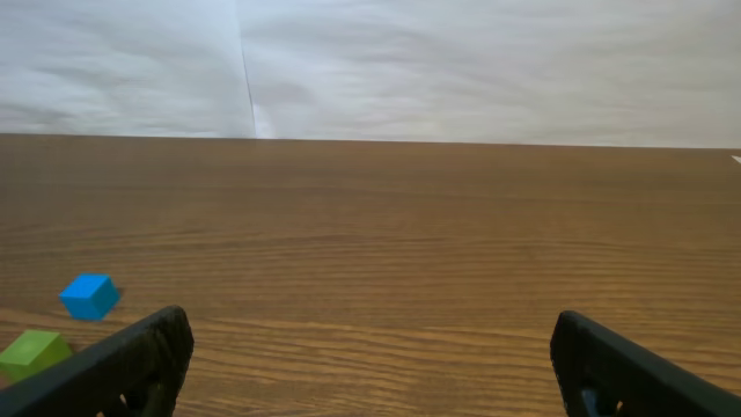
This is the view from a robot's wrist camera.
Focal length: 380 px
Question: left/right distance from the fingertips to the green cube seen at (39, 349)
Reply in plain English.
Answer: Lining my fingers up with the green cube seen at (39, 349) takes a sideways move of 9.1 inches left.

Question: What's the left-right separation from the fingertips to the small blue cube seen at (88, 297)? Reply in plain English.
Answer: Measured sideways from the fingers, the position of the small blue cube seen at (88, 297) is 9.1 inches left.

Question: Is the gripper going to be short of the green cube seen at (39, 349) even after moving 5 inches in the direction it points? Return a boolean.
Answer: False

